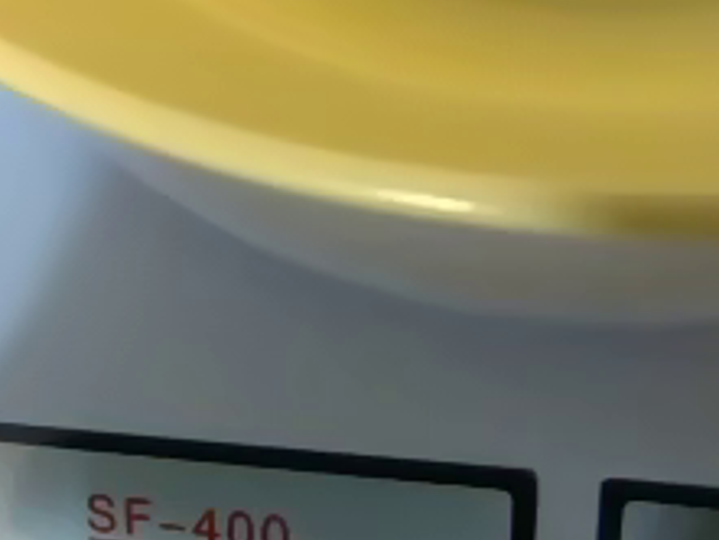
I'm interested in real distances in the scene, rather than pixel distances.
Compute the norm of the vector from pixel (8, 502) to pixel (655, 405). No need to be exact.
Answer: 0.07 metres
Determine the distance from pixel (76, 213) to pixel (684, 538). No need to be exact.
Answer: 0.07 metres
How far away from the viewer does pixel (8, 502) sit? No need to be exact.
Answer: 0.11 metres
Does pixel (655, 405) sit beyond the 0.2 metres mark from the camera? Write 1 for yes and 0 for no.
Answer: 0
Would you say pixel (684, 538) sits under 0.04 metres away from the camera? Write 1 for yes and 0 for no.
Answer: 0
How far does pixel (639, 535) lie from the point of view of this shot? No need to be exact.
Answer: 0.10 metres
